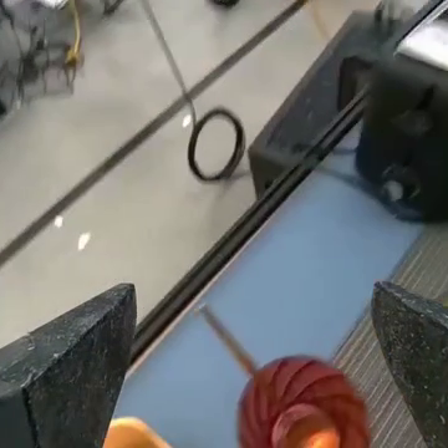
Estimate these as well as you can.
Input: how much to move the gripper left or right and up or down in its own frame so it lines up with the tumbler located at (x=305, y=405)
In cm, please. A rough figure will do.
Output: right 4, then down 15
